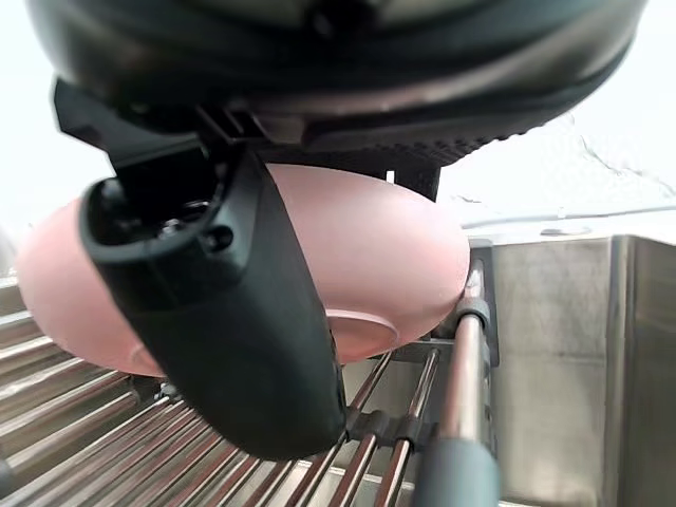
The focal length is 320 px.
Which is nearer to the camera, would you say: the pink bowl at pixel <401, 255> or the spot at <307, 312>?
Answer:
The spot at <307, 312>
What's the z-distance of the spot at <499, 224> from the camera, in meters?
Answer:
~0.331 meters
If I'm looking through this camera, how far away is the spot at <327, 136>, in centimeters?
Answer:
~5.4 centimeters
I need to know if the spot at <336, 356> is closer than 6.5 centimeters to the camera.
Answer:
No
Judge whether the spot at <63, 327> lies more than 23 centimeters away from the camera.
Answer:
No
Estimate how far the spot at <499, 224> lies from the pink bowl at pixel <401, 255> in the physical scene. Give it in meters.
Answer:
~0.285 meters
